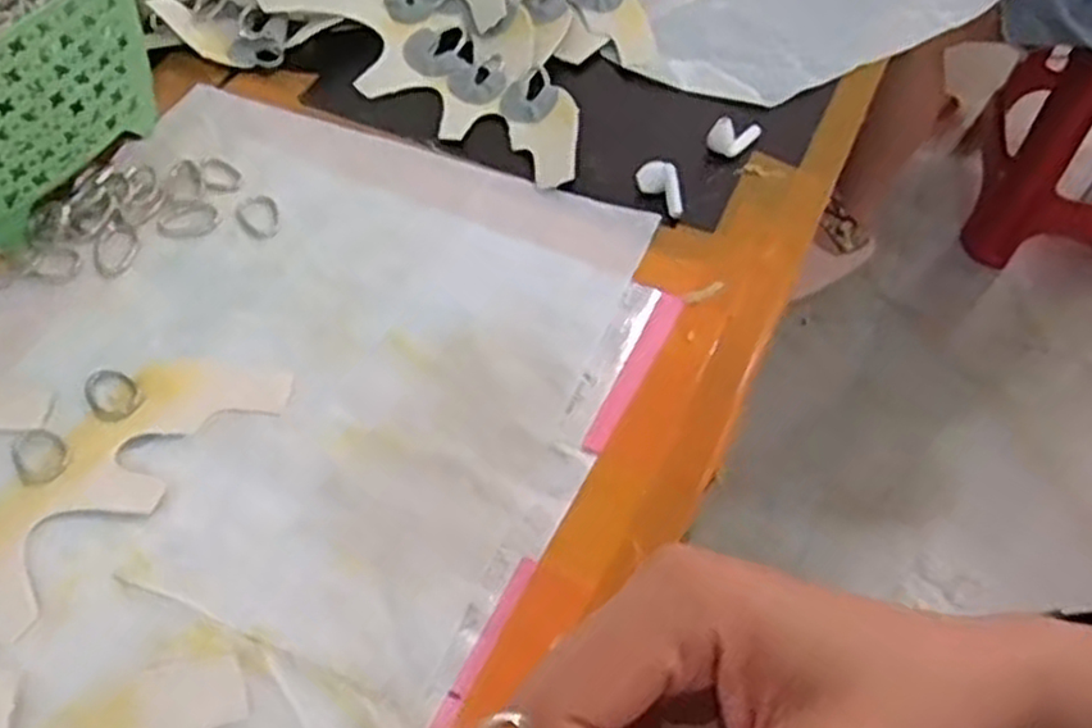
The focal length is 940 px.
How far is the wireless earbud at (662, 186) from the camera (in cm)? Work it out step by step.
Opposite edges: (672, 163), (672, 220)
Real size: about 2.9 cm
Size in the image = 220 - 163 = 57 px
Distance from the camera = focal length * real size / size in the image = 940 * 2.9 / 57 = 47.8 cm
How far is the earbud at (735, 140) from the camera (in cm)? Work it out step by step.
Opposite edges: (710, 127), (754, 143)
Real size: about 2.4 cm
Size in the image = sqrt((754 - 710)^2 + (143 - 127)^2) = 47 px
Distance from the camera = focal length * real size / size in the image = 940 * 2.4 / 47 = 48.0 cm
